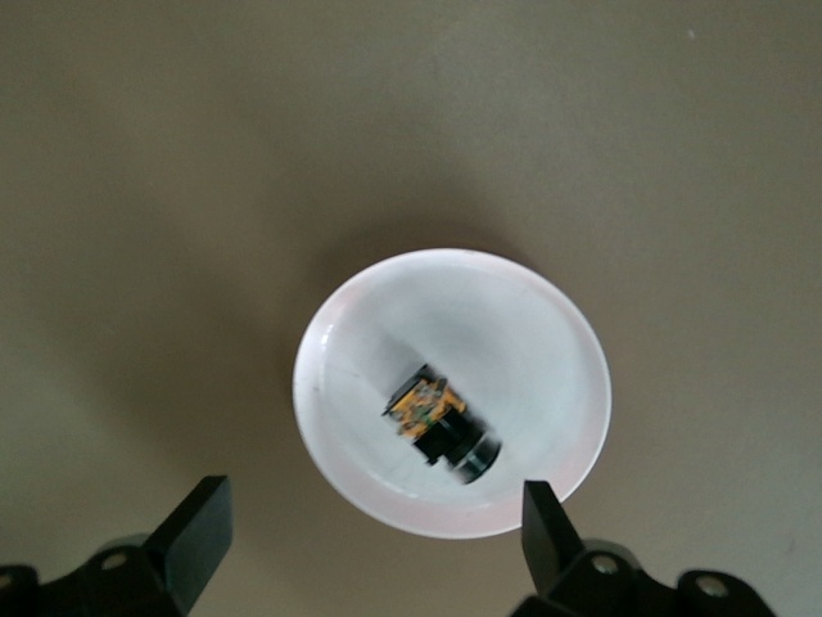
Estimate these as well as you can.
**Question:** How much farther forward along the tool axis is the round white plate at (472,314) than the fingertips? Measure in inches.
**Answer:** 5.0 in.

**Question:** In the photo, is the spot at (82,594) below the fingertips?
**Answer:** Yes.

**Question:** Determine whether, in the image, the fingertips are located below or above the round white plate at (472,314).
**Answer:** Below.

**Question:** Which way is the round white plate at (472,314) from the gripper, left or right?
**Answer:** Right.

